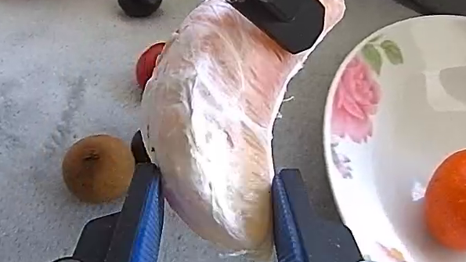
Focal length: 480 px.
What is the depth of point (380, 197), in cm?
17.8
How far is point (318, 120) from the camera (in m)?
0.22
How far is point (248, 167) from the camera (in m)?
0.12
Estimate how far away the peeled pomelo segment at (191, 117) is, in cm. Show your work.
True span ~ 3.5 cm
Endpoints: (142, 107), (271, 134)
Span in the image = sqrt((271 - 142)**2 + (134 - 107)**2) = 132 px
Depth = focal length * true span / span in the image = 480 * 3.5 / 132 = 12.7 cm
